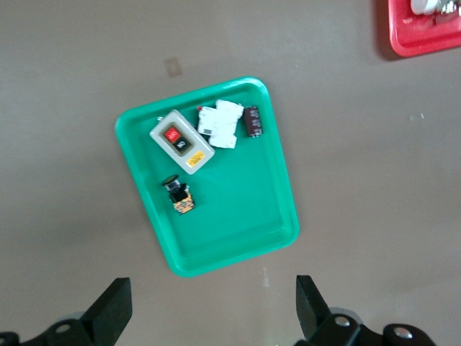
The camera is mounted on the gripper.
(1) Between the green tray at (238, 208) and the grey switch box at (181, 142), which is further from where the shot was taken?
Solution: The green tray.
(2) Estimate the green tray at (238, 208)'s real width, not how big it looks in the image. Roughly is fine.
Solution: 26 cm.
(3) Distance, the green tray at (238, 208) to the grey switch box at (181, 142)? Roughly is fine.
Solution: 18 cm.
